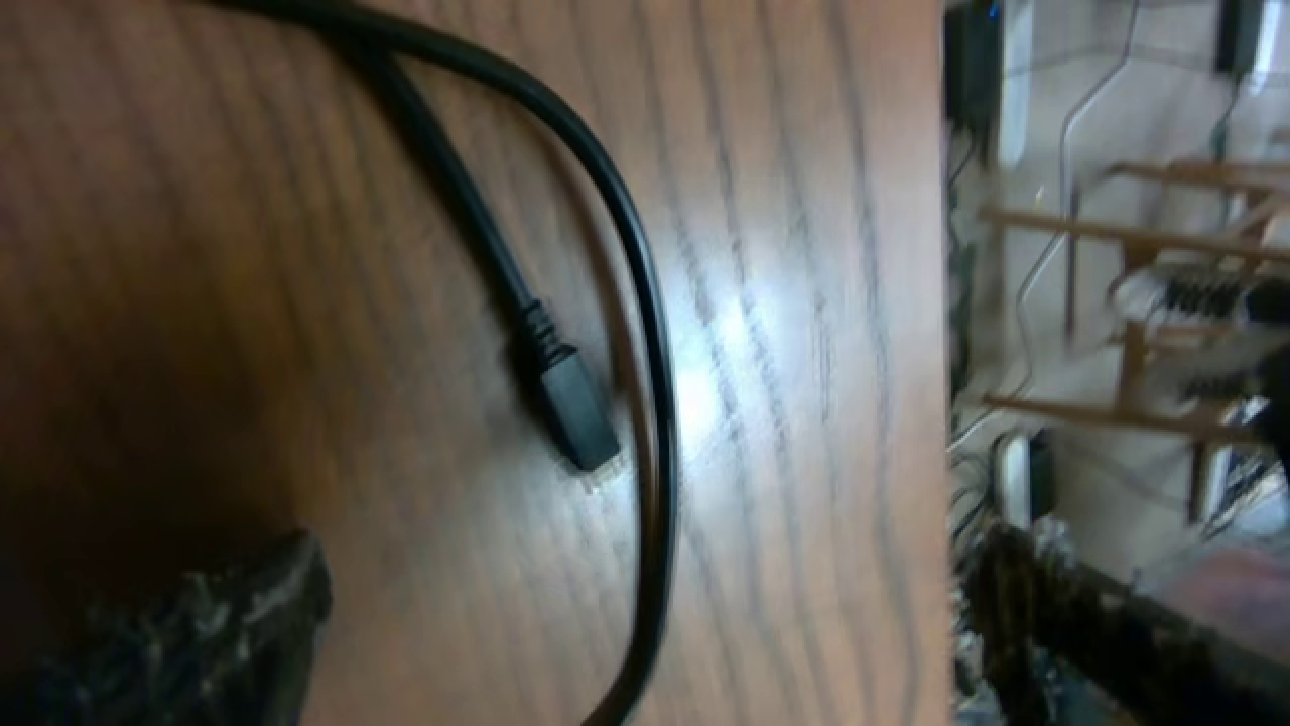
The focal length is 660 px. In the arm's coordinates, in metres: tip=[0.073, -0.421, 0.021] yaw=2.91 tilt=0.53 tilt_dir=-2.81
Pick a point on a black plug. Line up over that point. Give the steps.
Black plug: pixel (571, 404)
Where the gripper would land: (568, 527)
Gap right in the picture ≈ -0.001 m
Gap up in the picture ≈ 0.025 m
Picture right, in the arm's axes = (cos(yaw), sin(yaw)) = (cos(2.91), sin(2.91)) = (-0.973, 0.230)
Picture up, in the arm's axes = (-sin(yaw), cos(yaw)) = (-0.230, -0.973)
Move = gap right × picture right + gap up × picture up = -0.001 × (-0.973, 0.230) + 0.025 × (-0.230, -0.973) = (-0.005, -0.025) m
Target = tip + move = (0.073, -0.421) + (-0.005, -0.025) = (0.068, -0.446) m
Length of the move = √((-0.005)² + (-0.025)²) = 0.025 m
Lined up before moving (within 0.02 m)? 0.025 ≥ 0.02, so no
